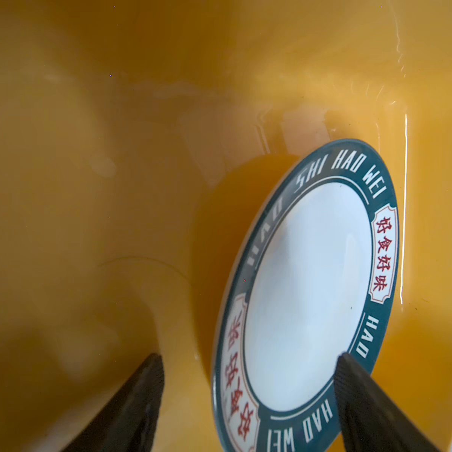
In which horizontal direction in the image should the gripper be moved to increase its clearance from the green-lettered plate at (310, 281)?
left
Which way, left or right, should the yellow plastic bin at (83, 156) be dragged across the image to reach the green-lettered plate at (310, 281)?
right
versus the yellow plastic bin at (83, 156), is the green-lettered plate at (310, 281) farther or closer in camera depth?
farther
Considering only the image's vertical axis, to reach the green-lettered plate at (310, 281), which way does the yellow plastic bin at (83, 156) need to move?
down
